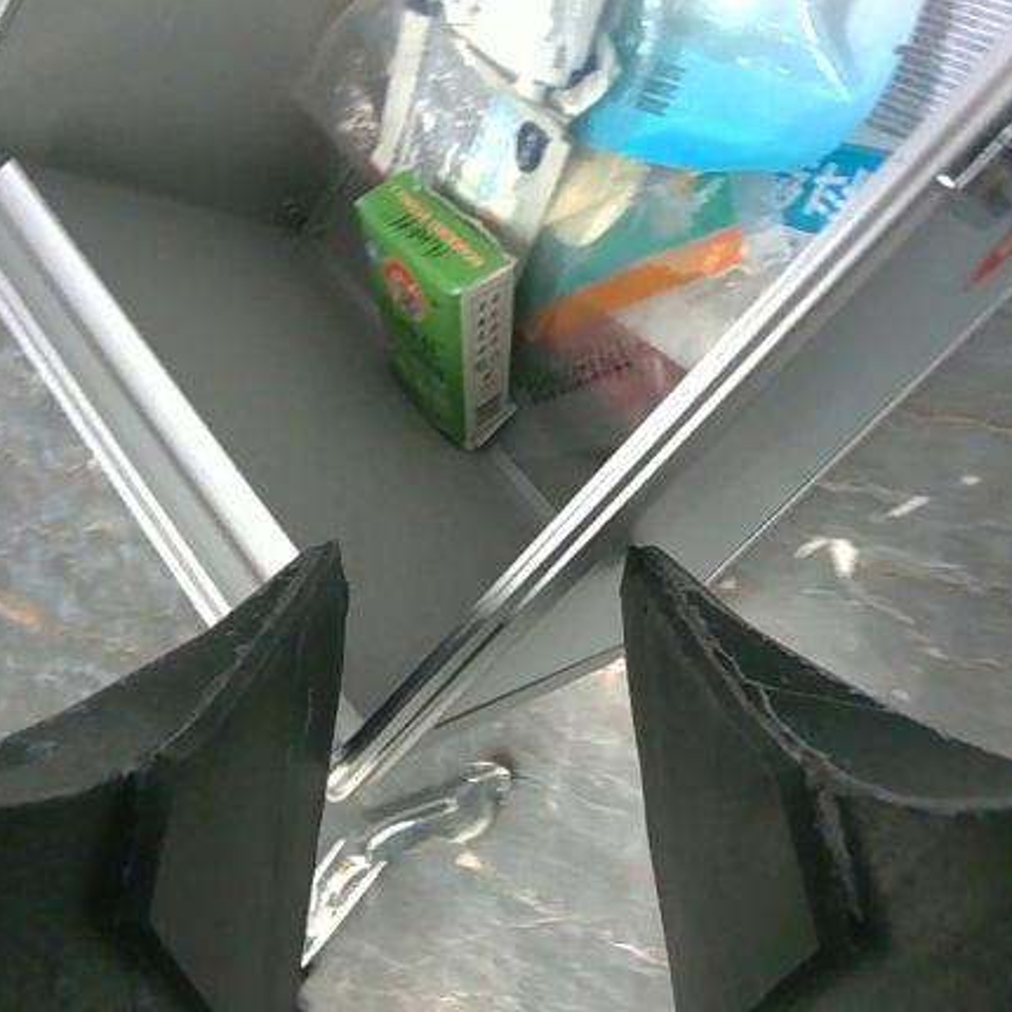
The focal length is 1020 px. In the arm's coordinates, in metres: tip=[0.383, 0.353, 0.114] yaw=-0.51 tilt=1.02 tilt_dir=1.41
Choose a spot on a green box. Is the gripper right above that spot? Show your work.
Green box: pixel (443, 271)
Spot straight below the gripper: (697, 535)
Error right in the image ≈ -0.031 m
Error up in the image ≈ 0.054 m
Image right, in the arm's axes = (cos(yaw), sin(yaw)) = (cos(-0.51), sin(-0.51)) = (0.873, -0.488)
Image up, in the arm's axes = (-sin(yaw), cos(yaw)) = (0.488, 0.873)
Move = error right × image right + error up × image up = -0.031 × (0.873, -0.488) + 0.054 × (0.488, 0.873) = (-0.001, 0.062) m
New position = tip + move = (0.383, 0.353) + (-0.001, 0.062) = (0.382, 0.415) m
Length of the move = √((-0.001)² + 0.062²) = 0.062 m
Lined up (within 0.02 m)? 0.062 ≥ 0.02, so no
